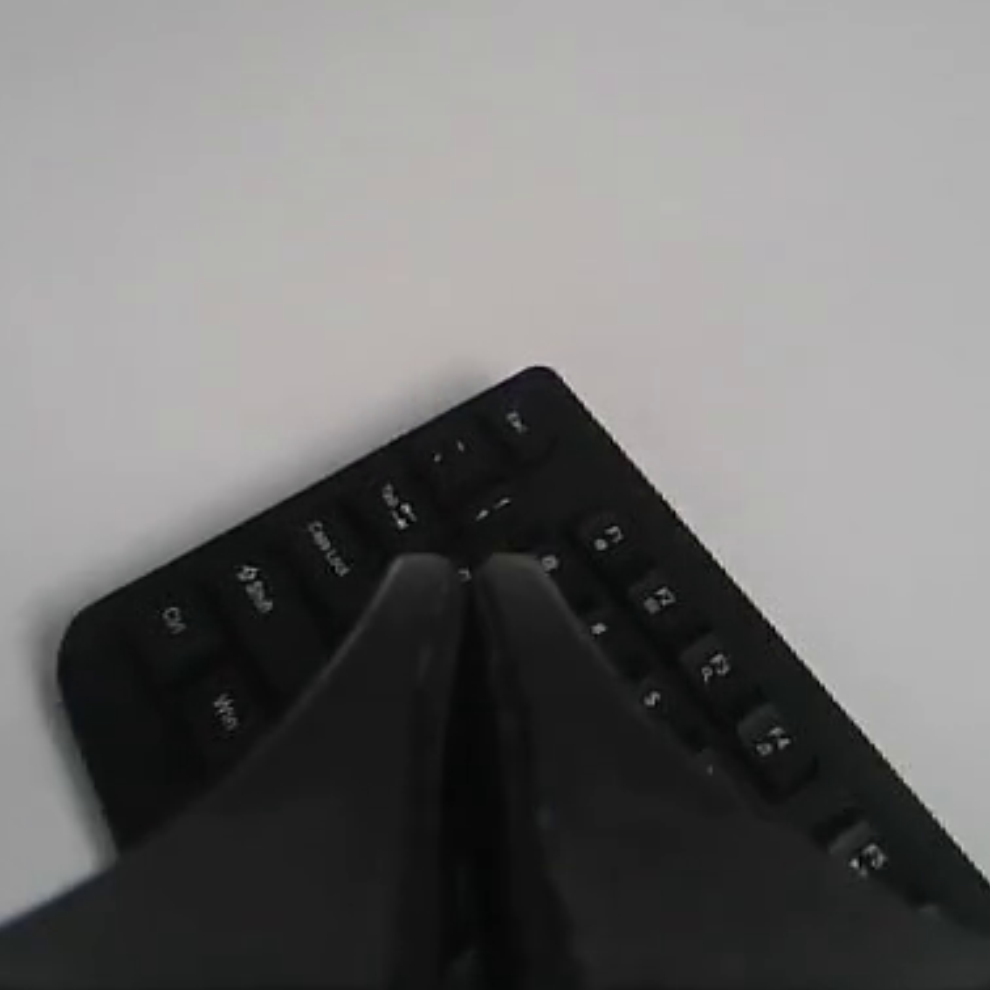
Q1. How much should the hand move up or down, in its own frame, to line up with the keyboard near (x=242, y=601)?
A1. Down by 8.2 centimetres.

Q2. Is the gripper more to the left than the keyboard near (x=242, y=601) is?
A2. No.

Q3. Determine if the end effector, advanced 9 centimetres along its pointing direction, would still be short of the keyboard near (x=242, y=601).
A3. Yes.

